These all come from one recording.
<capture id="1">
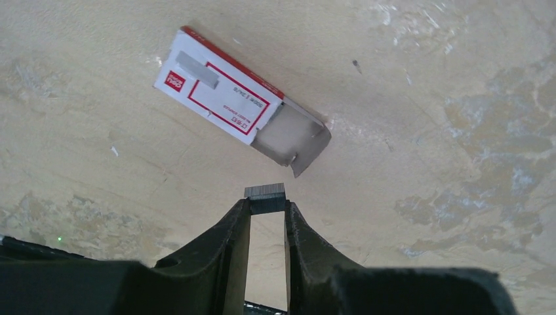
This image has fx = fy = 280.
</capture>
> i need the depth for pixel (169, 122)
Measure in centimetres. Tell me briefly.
The scene depth at pixel (169, 122) is 19.2 cm.
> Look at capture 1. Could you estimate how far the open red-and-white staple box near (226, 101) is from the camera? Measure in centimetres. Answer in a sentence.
The distance from the camera to the open red-and-white staple box near (226, 101) is 16.8 cm.
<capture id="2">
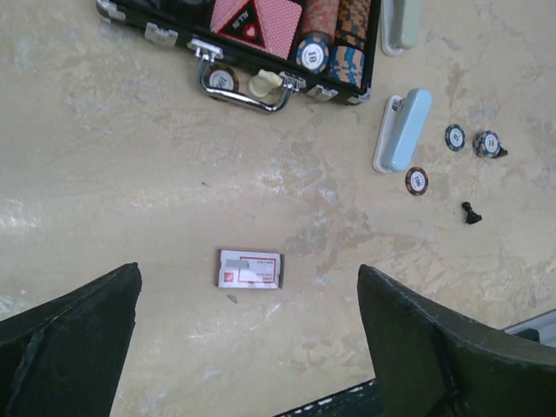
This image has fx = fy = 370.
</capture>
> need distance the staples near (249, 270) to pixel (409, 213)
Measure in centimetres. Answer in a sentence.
The actual distance between the staples near (249, 270) and pixel (409, 213) is close to 24.6 cm.
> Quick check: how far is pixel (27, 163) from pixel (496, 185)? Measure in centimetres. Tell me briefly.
distance from pixel (27, 163) to pixel (496, 185) is roughly 62.6 cm
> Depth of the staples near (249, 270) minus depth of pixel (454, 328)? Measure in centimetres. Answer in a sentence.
The depth gap between pixel (454, 328) and the farther staples near (249, 270) is 31.3 cm.
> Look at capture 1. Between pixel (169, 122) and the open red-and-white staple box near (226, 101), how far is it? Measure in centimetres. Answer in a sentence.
distance from the open red-and-white staple box near (226, 101) to pixel (169, 122) is roughly 5.0 cm
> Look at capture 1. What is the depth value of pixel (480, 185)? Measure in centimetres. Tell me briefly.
The scene depth at pixel (480, 185) is 20.7 cm.
